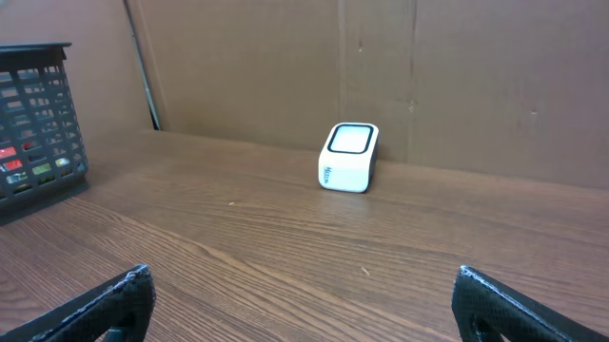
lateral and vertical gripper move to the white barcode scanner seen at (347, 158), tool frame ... 7.5 centimeters right; 12.7 centimeters down
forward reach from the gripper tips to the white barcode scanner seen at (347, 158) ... 41.2 centimeters
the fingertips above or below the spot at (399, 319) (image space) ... above
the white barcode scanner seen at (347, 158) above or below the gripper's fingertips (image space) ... above
